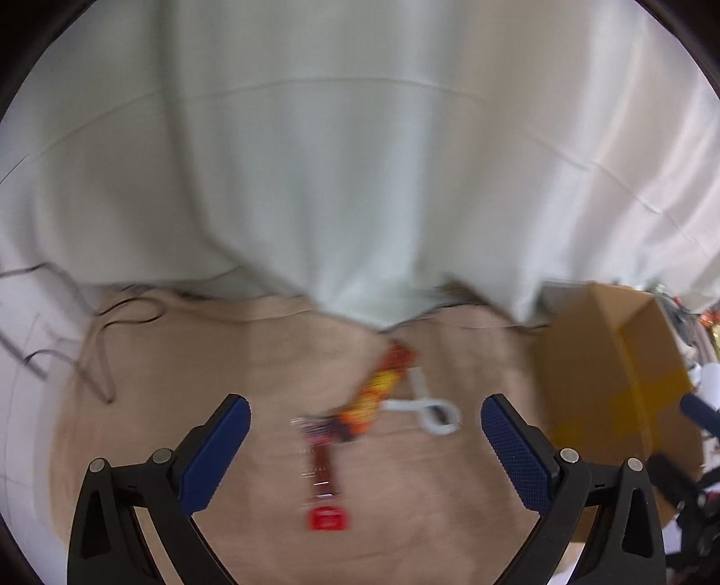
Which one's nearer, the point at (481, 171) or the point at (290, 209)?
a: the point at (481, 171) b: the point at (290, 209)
a
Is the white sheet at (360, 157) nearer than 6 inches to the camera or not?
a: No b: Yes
a
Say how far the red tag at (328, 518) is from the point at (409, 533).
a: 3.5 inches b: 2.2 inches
a
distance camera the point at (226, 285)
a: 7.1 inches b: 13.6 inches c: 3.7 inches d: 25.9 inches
b
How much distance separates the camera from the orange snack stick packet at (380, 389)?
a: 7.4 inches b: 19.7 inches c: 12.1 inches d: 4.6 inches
c
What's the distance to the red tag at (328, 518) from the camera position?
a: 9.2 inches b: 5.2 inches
a
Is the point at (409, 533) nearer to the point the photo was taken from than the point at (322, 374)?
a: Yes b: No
a
